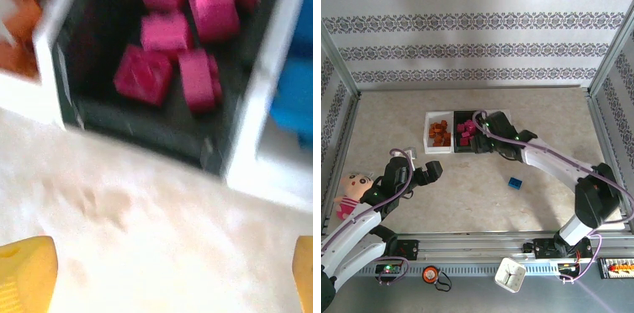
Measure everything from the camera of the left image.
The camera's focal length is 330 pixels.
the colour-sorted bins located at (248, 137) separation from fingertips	10.0 centimeters
